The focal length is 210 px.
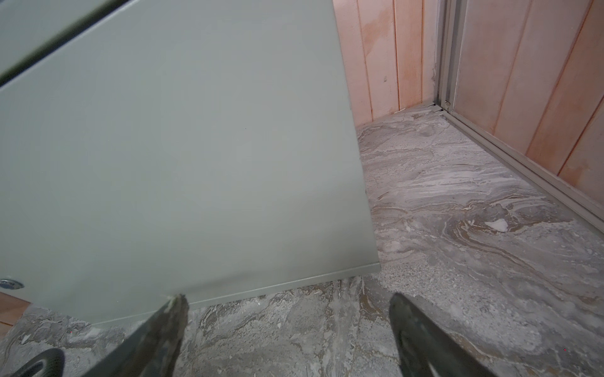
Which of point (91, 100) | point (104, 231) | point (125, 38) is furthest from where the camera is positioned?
point (104, 231)

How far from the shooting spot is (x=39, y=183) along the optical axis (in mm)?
181

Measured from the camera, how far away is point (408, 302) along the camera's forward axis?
3.27 inches

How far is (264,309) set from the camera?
313 mm

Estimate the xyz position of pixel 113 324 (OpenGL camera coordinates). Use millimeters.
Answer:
(-327, -249, -397)

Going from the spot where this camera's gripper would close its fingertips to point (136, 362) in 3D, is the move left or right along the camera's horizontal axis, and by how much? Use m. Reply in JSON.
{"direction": "left", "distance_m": 0.043}

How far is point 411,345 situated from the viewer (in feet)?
0.265

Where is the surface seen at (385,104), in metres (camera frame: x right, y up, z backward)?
(0.250, 0.189, -0.534)

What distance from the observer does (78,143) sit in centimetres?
15.8

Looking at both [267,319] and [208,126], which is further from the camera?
[267,319]

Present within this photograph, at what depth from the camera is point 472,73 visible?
428 mm

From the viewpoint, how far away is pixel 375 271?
28.7 cm

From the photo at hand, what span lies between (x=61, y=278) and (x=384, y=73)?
67.8 centimetres

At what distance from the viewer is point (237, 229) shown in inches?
8.88

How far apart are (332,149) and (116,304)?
0.417 m

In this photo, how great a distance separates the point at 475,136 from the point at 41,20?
0.571 metres

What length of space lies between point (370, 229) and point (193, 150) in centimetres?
19.0

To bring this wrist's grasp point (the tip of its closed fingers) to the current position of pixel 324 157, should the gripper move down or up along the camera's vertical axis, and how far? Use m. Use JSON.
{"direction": "up", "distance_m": 0.071}

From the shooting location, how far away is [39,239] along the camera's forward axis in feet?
0.760

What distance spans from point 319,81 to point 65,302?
0.487 metres

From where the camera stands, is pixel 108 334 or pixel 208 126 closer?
pixel 208 126

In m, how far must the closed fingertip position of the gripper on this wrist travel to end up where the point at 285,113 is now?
0.109

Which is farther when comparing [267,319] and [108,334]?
[108,334]

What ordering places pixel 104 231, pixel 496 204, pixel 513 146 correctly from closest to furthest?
pixel 104 231 < pixel 496 204 < pixel 513 146

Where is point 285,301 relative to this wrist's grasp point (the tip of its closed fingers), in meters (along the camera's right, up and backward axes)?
(-0.001, -0.111, -0.215)

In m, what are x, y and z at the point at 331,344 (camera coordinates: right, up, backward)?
(0.054, -0.182, -0.254)

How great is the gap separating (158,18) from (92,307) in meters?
0.443
